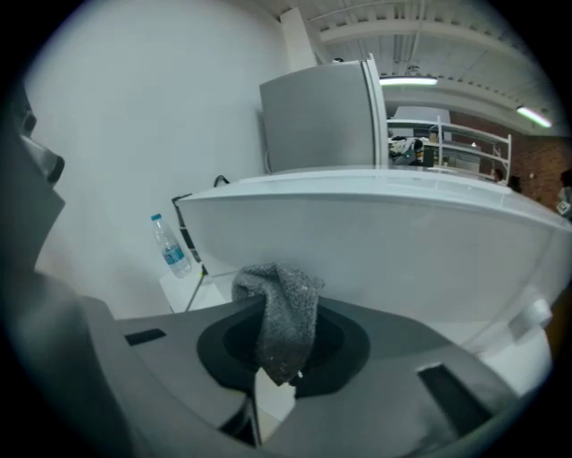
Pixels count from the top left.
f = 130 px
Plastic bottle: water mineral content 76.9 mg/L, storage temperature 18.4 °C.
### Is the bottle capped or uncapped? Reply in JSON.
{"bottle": "capped"}

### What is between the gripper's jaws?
A grey cloth

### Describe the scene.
A wide fisheye view shows a gripper holding a grey cloth in front of a large white surface. A clear plastic bottle stands to the left near a plain pale wall, and a big grey box-like object rises behind the white surface. In the background there are white shelves, a brick wall and bright ceiling lights.

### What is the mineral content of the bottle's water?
76.9 mg/L

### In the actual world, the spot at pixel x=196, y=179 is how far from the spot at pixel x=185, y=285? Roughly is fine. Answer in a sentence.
The estimated distance from the spot at pixel x=185, y=285 to the spot at pixel x=196, y=179 is 0.42 metres.

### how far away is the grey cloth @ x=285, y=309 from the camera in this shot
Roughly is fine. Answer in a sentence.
The grey cloth @ x=285, y=309 lies at roughly 0.08 metres from the camera.

